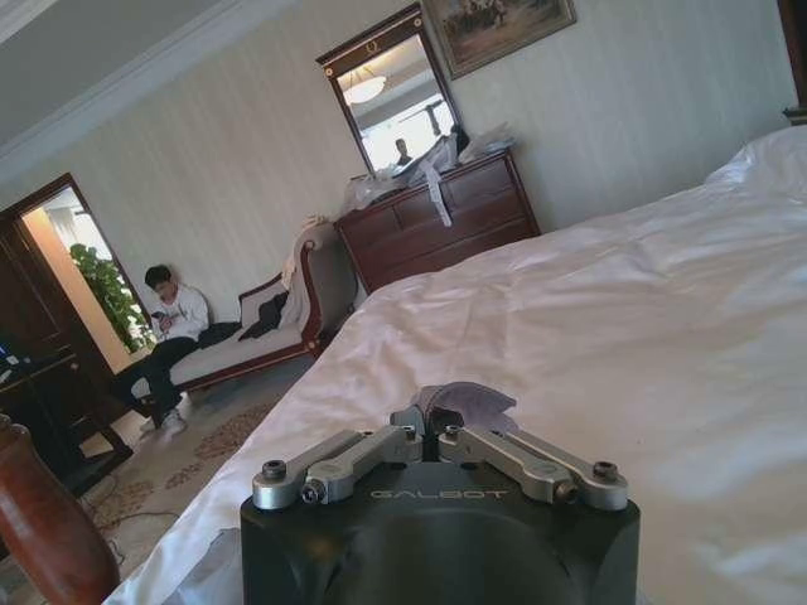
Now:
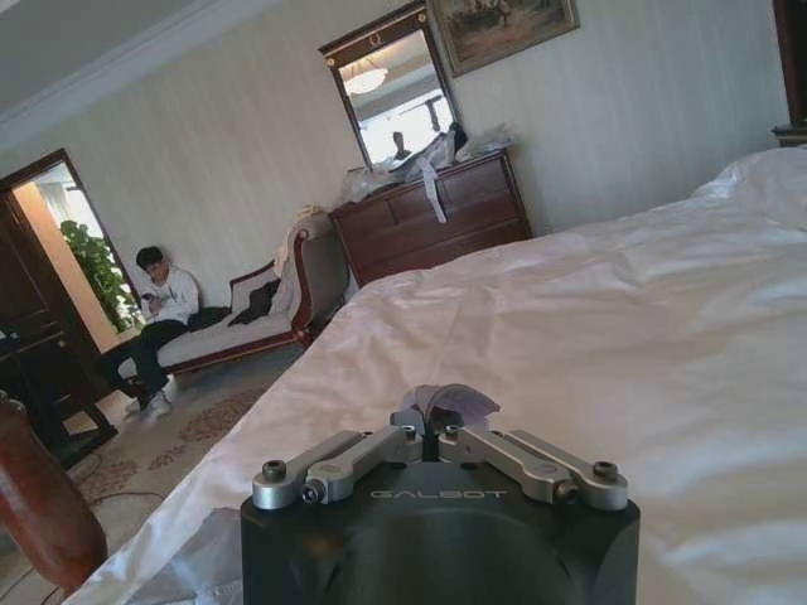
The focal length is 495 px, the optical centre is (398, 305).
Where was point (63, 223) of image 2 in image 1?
[72, 247]
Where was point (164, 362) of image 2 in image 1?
[177, 380]
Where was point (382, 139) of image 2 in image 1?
[384, 147]
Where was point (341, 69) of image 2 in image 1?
[339, 79]
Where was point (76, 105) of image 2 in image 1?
[80, 129]
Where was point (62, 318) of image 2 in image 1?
[74, 341]
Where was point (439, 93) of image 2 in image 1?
[438, 98]
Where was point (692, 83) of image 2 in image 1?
[695, 71]
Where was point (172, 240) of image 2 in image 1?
[179, 258]
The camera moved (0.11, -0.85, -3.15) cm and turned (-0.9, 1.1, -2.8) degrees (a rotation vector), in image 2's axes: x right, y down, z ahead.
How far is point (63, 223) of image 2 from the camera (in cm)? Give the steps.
Match in image 1: (72, 247)
Lens distortion: small
With the camera's turn undone = (72, 247) rotated by (0.9, -1.1, 2.8) degrees = (61, 222)
Parallax in x = 61 − 63 = -2 px, too small to triangulate
Estimated depth ≈ 484.6 cm
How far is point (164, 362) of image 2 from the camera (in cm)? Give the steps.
Match in image 1: (177, 380)
Lens distortion: small
With the camera's turn undone = (177, 380) rotated by (0.9, -1.1, 2.8) degrees = (163, 362)
Parallax in x = 163 − 164 = -1 px, too small to triangulate
Estimated depth ≈ 355.7 cm
